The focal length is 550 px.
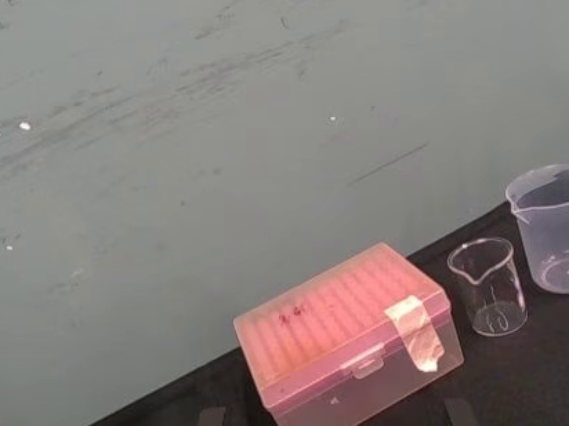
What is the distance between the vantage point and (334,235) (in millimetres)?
711

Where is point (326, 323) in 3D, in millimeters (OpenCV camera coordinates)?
(27, 70, 346)

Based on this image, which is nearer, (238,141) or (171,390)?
(171,390)

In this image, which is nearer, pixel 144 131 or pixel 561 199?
pixel 561 199

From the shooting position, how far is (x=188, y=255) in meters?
0.676

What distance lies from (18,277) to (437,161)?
1.735ft

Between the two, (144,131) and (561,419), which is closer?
(561,419)

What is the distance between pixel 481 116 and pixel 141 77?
430 millimetres

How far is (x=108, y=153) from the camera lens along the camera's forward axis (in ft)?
2.027

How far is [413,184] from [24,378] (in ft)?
1.782

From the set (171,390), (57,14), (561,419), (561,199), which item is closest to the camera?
(561,419)

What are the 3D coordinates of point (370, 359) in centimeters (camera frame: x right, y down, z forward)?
(5.0, 8.5, 31.5)

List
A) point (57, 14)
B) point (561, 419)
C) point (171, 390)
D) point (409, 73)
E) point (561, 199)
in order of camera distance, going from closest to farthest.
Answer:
point (561, 419), point (561, 199), point (171, 390), point (57, 14), point (409, 73)

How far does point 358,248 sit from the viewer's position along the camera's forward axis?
2.307 ft

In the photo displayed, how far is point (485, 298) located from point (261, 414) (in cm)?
17.9

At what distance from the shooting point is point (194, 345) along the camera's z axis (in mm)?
714

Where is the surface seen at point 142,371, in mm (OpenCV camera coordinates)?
(-180, 204, 710)

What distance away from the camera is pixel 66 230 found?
635 mm

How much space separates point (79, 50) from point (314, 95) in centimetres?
25.9

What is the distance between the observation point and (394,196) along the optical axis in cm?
71.4

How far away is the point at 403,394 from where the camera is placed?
0.329 metres

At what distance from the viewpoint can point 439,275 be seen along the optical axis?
0.426 metres

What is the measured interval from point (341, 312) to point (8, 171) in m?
0.431
